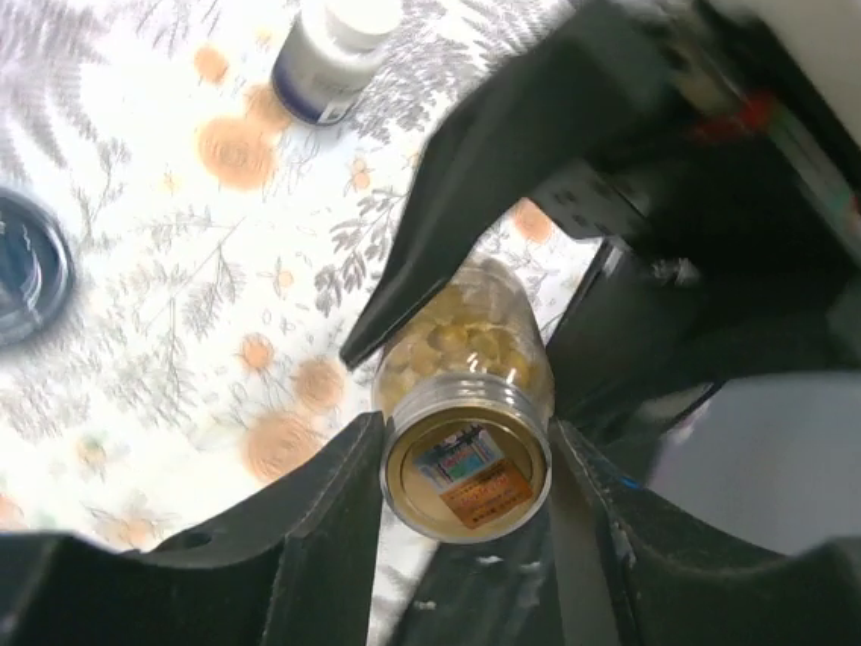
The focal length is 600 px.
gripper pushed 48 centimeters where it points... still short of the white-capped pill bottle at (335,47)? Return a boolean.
false
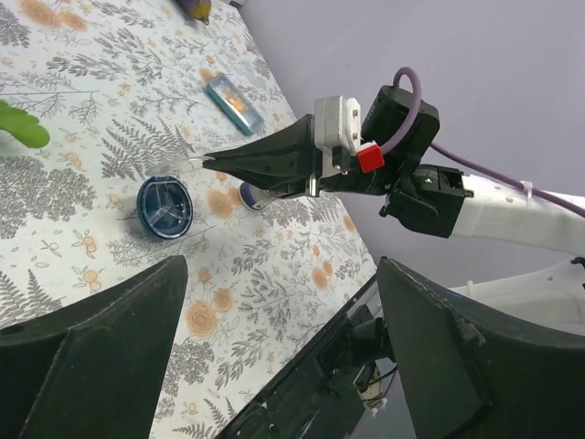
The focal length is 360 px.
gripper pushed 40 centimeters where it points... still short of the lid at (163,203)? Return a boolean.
false
